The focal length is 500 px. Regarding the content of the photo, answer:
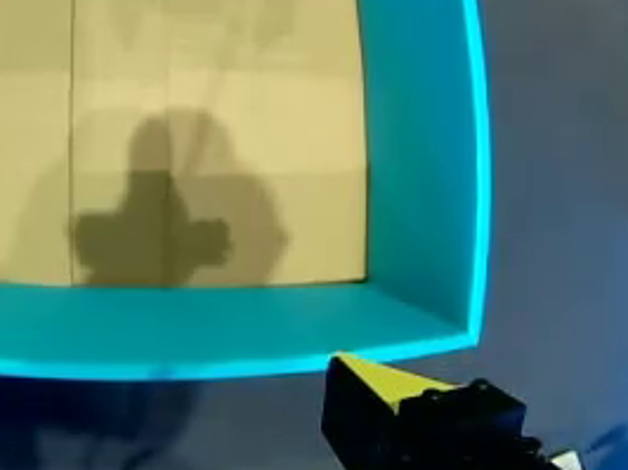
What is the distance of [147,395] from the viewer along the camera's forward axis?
0.342 metres

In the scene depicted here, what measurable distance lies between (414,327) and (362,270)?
112 millimetres

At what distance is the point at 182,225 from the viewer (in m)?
0.328

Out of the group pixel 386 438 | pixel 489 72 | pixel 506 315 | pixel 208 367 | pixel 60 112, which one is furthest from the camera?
pixel 506 315

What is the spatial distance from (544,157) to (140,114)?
1.186 feet

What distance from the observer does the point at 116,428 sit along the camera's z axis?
13.32 inches

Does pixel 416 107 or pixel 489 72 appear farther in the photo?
pixel 489 72

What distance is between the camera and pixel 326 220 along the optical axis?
0.361 m

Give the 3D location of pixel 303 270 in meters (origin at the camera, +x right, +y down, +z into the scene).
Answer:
(-0.007, 0.025, 0.359)

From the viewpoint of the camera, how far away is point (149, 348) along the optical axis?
0.220 m

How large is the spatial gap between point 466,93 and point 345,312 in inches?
5.49

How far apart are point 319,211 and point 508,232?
0.190 meters

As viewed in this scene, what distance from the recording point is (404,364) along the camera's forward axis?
409 mm

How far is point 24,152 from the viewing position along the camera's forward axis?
288 mm

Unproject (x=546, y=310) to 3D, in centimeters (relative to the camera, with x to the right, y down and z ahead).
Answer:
(23.8, 7.9, 46.1)

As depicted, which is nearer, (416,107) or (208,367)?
(208,367)

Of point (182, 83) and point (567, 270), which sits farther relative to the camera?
point (567, 270)

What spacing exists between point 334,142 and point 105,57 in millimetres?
172

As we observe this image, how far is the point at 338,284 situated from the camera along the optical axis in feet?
1.197

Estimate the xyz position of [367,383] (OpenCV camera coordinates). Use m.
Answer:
(0.012, 0.030, 0.098)

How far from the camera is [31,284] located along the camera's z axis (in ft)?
0.983

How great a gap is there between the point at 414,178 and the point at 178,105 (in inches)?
6.40

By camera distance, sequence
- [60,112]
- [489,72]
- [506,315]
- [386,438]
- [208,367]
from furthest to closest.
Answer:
[506,315], [489,72], [60,112], [208,367], [386,438]
